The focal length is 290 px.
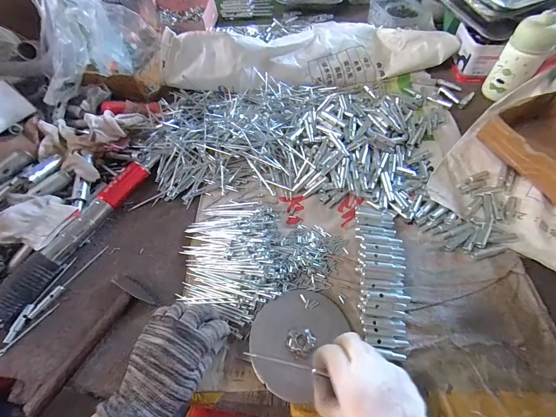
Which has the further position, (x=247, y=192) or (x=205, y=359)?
(x=247, y=192)

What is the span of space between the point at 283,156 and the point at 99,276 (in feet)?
1.15

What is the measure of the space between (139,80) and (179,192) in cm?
26.5

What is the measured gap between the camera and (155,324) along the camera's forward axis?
1.030ft

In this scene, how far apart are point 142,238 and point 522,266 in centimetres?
56.2

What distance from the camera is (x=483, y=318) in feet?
1.21

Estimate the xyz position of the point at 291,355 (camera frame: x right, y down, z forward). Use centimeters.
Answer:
(1.7, 17.7, 34.7)

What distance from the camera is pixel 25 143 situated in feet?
1.56

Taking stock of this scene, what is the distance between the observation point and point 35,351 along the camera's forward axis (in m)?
0.37

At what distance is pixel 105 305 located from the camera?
1.286 feet

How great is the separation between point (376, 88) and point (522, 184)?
31.7cm

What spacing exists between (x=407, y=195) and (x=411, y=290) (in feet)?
0.50

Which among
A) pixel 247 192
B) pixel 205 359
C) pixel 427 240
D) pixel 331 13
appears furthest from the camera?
pixel 331 13

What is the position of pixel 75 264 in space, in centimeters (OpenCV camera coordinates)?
(-30.9, 8.5, 43.8)

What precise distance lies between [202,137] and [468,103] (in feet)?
1.70

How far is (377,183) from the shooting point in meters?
0.48

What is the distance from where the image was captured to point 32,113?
0.51 m

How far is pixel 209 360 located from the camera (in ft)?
1.08

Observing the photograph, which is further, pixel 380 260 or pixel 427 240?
pixel 427 240

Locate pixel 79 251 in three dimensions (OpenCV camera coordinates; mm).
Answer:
(-307, 67, 445)

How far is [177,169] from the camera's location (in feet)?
1.70

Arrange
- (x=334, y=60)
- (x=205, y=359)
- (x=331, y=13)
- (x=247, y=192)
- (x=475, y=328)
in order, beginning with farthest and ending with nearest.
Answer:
(x=331, y=13)
(x=334, y=60)
(x=247, y=192)
(x=475, y=328)
(x=205, y=359)

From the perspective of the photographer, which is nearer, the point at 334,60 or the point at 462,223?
the point at 462,223
